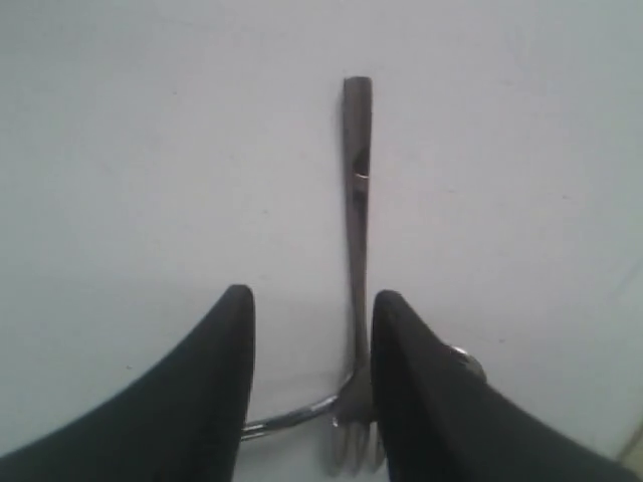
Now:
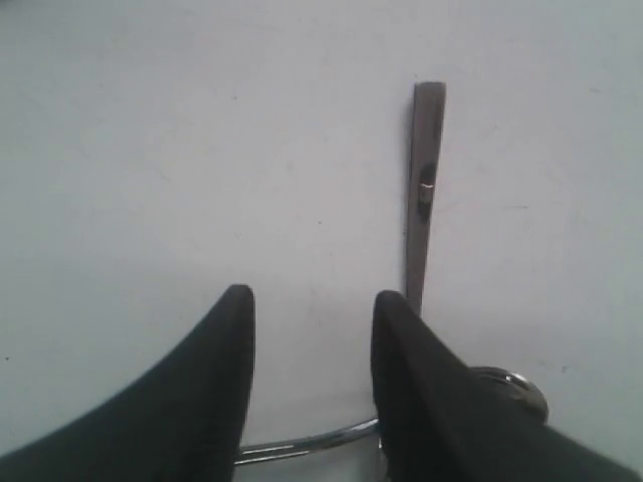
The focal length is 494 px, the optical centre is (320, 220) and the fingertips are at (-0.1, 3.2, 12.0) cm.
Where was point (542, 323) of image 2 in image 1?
[475, 302]
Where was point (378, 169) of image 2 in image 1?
[316, 161]
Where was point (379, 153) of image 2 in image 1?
[315, 145]
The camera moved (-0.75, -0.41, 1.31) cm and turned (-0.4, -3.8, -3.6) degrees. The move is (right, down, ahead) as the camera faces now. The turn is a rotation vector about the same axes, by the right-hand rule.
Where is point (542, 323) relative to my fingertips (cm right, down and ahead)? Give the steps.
In image 1: (475, 302)
Lens distortion: small
With the camera's turn undone = (475, 302) rotated by (0.4, 3.8, 3.6) degrees = (506, 311)
Parallax in x = 506 - 542 = -36 px
Pixels from centre = 506 - 320 = 186 px
Depth = (focal length * move right - pixels from centre * move ahead) / parallax = (494 * (-0.75) - 186 * 1.31) / (-36) = (-370.5 - 243.66) / (-36) = -614.16 / (-36) = 17.1 cm
Right of the camera = (x - centre x) * depth / focal length = (542 - 320) * 17.1 / 494 = 7.7 cm
Down from the camera = (y - centre y) * depth / focal length = (323 - 220) * 17.1 / 494 = 3.6 cm
Offset = (right, down, depth) - fingertips = (7.7, 3.6, 17.1) - (-0.1, 3.2, 12.0) = (7.8, 0.4, 5.1) cm
Between the fingers? no
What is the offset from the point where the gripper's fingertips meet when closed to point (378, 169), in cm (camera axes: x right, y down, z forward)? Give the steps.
In image 1: (316, 161)
Lens distortion: small
With the camera's turn undone = (316, 161) rotated by (0.4, 3.8, 3.6) degrees = (353, 158)
Parallax in x = 353 - 378 = -25 px
Pixels from centre = 353 - 320 = 33 px
Depth = (focal length * move right - pixels from centre * move ahead) / parallax = (494 * (-0.75) - 33 * 1.31) / (-25) = (-370.5 - 43.23) / (-25) = -413.73 / (-25) = 16.5 cm
Right of the camera = (x - centre x) * depth / focal length = (378 - 320) * 16.5 / 494 = 1.9 cm
Down from the camera = (y - centre y) * depth / focal length = (169 - 220) * 16.5 / 494 = -1.7 cm
Offset = (right, down, depth) - fingertips = (1.9, -1.7, 16.5) - (-0.1, 3.2, 12.0) = (2.0, -4.9, 4.5) cm
Between the fingers? no
